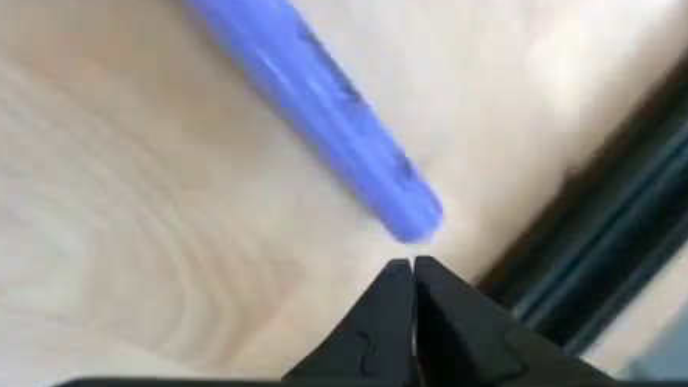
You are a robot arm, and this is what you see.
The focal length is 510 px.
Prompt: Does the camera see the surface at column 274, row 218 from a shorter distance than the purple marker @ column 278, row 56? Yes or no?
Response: no

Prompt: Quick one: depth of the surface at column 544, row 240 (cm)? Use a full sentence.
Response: Looking through the camera, the surface at column 544, row 240 is about 18.7cm away.

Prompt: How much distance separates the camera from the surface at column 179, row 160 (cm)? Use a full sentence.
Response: The surface at column 179, row 160 lies at roughly 11.8cm from the camera.

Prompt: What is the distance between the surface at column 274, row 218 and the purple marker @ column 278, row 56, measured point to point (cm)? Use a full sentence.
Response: A straight line from the surface at column 274, row 218 to the purple marker @ column 278, row 56 would be 4.5cm long.

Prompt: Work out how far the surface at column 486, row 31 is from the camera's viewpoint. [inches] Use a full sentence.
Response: The camera sees the surface at column 486, row 31 at a depth of 5.6in.

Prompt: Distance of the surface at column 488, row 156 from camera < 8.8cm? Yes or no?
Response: no

